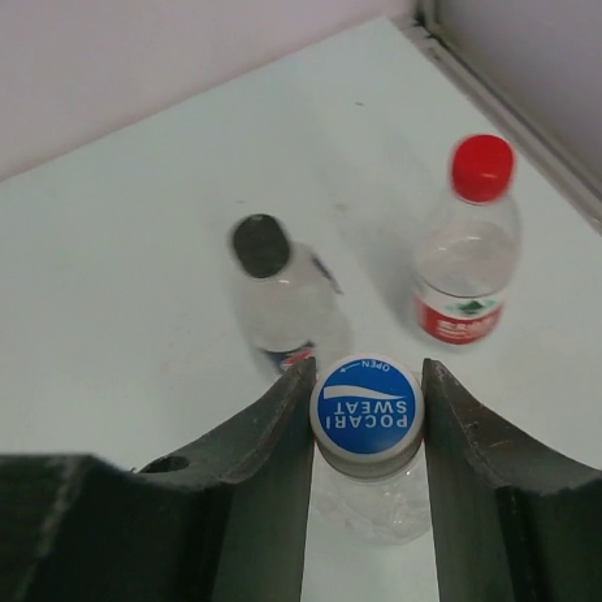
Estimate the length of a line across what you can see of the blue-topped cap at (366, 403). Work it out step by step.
True size: about 3.1 cm
Endpoints: (366, 354), (366, 477)
Size in the image = 477 - 354 = 123 px
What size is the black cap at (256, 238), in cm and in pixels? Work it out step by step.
True size: about 3.3 cm
Endpoints: (246, 217), (274, 273)
Size in the image = sqrt((274 - 246)^2 + (273 - 217)^2) = 63 px
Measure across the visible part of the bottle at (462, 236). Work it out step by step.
True size: about 5.7 cm
Endpoints: (426, 225), (518, 254)
Size in the image = sqrt((518 - 426)^2 + (254 - 225)^2) = 96 px
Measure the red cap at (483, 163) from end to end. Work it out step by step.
True size: about 3.3 cm
Endpoints: (483, 135), (483, 202)
Size in the image = 202 - 135 = 67 px
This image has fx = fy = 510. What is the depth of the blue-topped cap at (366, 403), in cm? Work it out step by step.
Distance = focal length * true size / size in the image = 510 * 3.1 / 123 = 12.9 cm
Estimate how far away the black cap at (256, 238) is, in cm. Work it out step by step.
Distance = focal length * true size / size in the image = 510 * 3.3 / 63 = 26.7 cm
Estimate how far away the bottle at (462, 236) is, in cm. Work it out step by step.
Distance = focal length * true size / size in the image = 510 * 5.7 / 96 = 30.3 cm
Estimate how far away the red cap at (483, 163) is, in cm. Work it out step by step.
Distance = focal length * true size / size in the image = 510 * 3.3 / 67 = 25.1 cm
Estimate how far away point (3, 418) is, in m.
0.412
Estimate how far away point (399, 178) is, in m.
0.487
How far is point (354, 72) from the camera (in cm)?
57.6
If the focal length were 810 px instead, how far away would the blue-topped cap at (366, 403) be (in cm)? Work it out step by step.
Distance = focal length * true size / size in the image = 810 * 3.1 / 123 = 20.4 cm
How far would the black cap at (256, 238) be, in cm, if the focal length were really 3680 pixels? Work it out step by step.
Distance = focal length * true size / size in the image = 3680 * 3.3 / 63 = 192.8 cm
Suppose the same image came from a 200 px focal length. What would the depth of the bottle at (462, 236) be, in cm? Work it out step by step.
Distance = focal length * true size / size in the image = 200 * 5.7 / 96 = 11.9 cm
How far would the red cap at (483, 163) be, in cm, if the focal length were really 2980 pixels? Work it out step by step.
Distance = focal length * true size / size in the image = 2980 * 3.3 / 67 = 146.8 cm
